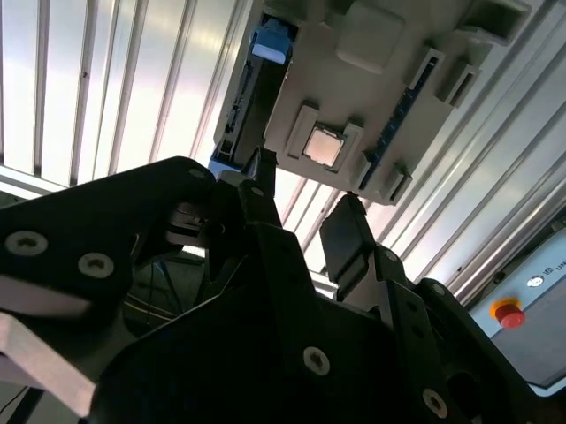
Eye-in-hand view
In terms of distance to the camera, which is greater: the surface at (405, 162) or the surface at (57, 192)?

the surface at (405, 162)

In terms of distance to the camera, which is greater: the surface at (139, 156) or the surface at (111, 338)?

the surface at (139, 156)

In terms of distance to the camera, which is greater: the surface at (192, 354) or the surface at (42, 42)?

the surface at (42, 42)

Would the surface at (420, 51) be more than 6 inches from the camera in this shot? True or false?

true

How far do you reckon the surface at (42, 42) is from the surface at (57, 192), in inches?

13.3 inches

Determine the distance from the surface at (420, 51) to the surface at (139, 156). Use inches.

11.8 inches

